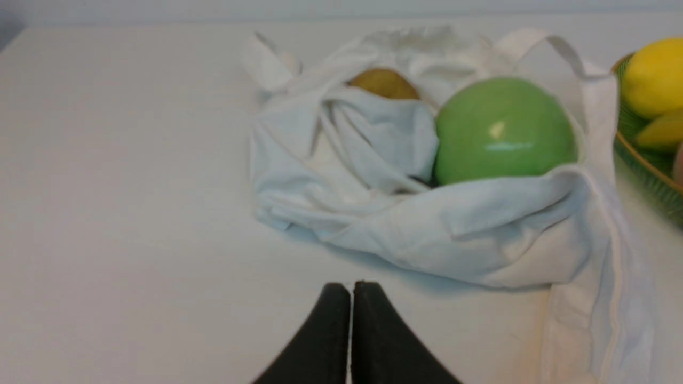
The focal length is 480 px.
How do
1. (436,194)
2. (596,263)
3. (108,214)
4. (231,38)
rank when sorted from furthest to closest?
(231,38), (108,214), (596,263), (436,194)

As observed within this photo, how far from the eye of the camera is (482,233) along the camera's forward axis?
0.24m

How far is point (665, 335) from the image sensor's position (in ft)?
0.84

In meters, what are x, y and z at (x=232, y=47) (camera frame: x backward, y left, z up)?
(-0.502, 0.115, 0.156)

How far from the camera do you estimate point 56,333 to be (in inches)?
10.30

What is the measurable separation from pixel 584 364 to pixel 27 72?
20.71 inches

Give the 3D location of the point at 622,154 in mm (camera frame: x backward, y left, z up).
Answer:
(-331, -191, 30)

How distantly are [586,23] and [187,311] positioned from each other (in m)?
0.51

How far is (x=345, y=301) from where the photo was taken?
0.10 metres

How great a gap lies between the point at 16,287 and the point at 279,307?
0.16 metres

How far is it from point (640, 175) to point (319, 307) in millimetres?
293

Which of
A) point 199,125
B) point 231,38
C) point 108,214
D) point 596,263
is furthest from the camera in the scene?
point 231,38

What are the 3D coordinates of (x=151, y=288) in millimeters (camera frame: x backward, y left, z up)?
(-283, 113, -53)

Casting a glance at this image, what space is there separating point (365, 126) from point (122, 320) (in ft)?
0.57

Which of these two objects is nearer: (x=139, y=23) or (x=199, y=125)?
(x=199, y=125)

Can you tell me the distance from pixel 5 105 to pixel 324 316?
457 mm

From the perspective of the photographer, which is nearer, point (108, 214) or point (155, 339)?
point (155, 339)

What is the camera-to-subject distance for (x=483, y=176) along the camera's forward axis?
0.26m

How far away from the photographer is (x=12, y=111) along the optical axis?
1.379ft

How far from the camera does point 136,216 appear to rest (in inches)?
12.86

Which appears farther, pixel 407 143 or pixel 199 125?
pixel 199 125

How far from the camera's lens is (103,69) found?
18.60 inches

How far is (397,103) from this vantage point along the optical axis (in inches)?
10.77
